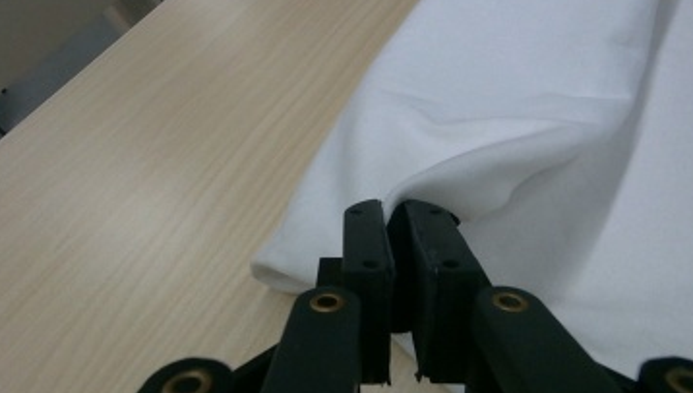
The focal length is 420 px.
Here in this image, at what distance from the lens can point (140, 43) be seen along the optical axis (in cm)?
38.3

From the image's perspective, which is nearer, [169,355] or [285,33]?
[169,355]

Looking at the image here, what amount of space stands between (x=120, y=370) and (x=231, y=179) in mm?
112

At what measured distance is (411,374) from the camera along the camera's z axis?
159mm

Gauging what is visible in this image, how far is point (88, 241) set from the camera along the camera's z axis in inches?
9.96

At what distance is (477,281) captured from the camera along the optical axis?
75mm

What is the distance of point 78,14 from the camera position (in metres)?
1.271

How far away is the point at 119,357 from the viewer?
200mm

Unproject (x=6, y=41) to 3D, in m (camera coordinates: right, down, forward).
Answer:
(-0.924, -0.421, 1.162)

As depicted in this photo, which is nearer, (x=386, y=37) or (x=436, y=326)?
(x=436, y=326)

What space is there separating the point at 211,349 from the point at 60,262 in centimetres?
12.7

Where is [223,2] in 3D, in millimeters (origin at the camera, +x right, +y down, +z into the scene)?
(-111, -176, 385)

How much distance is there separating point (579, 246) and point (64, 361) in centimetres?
24.4

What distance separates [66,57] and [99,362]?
7.046 ft

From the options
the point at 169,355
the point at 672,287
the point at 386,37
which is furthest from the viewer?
the point at 386,37

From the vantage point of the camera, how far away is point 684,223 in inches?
6.22

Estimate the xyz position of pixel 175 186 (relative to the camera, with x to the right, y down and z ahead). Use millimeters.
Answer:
(-105, -6, 258)

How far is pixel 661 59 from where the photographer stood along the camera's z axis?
20.2 cm

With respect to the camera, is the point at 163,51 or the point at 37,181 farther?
the point at 163,51

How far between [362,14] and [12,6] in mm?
1275

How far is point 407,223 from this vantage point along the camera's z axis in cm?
10.2

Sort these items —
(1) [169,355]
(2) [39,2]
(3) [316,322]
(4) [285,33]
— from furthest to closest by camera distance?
1. (2) [39,2]
2. (4) [285,33]
3. (1) [169,355]
4. (3) [316,322]

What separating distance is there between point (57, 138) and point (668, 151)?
1.302 feet
